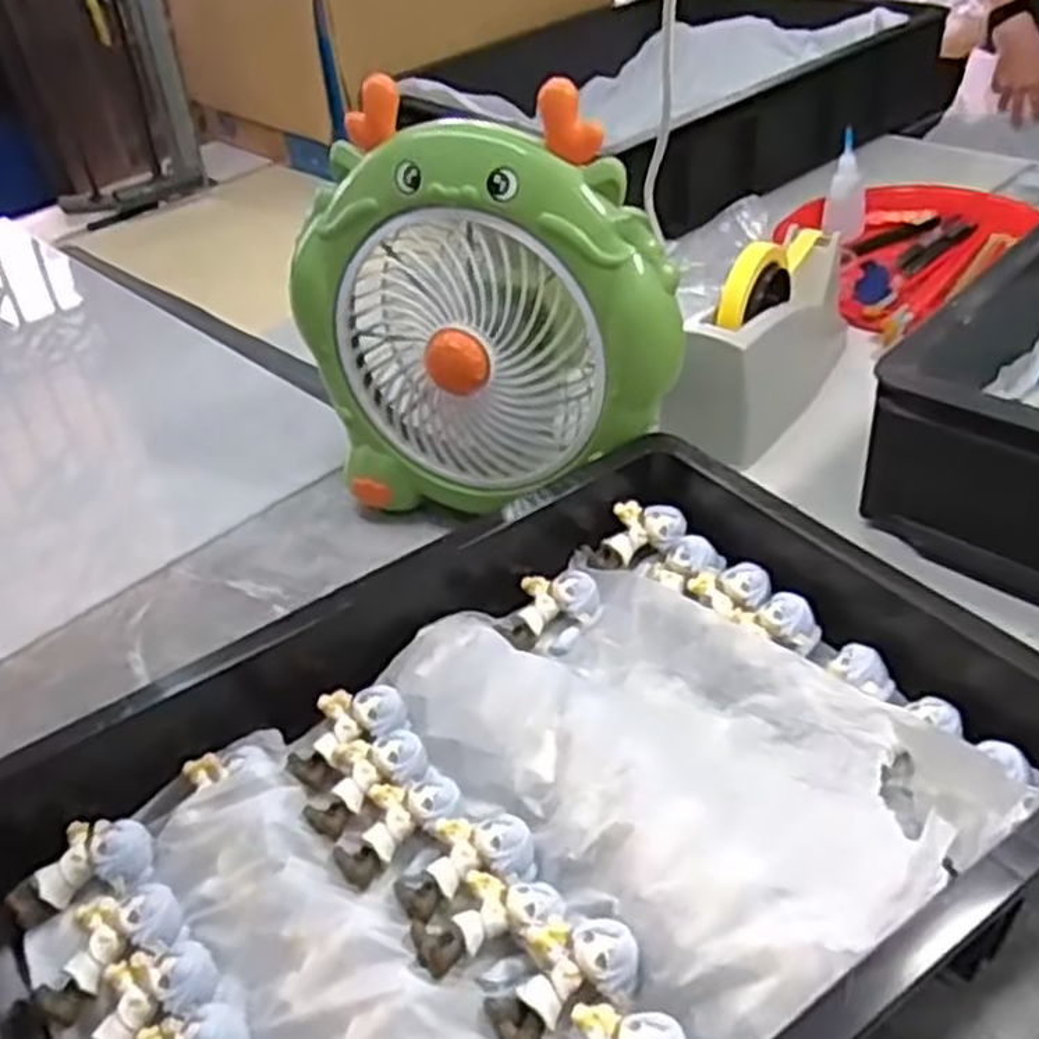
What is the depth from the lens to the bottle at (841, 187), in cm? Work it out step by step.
Opposite edges: (851, 127), (838, 244)
True size parallel to the image plane: about 11.4 cm
Size in the image = sqrt((851 - 838)^2 + (244 - 127)^2) = 118 px
Focal length: about 990 px
Distance = focal length * true size / size in the image = 990 * 11.4 / 118 = 95.6 cm
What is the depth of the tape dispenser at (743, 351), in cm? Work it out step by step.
Opposite edges: (834, 236), (696, 447)
True size parallel to the image plane: about 19.4 cm
Size in the image = sqrt((834 - 696)^2 + (447 - 236)^2) = 252 px
Distance = focal length * true size / size in the image = 990 * 19.4 / 252 = 76.2 cm
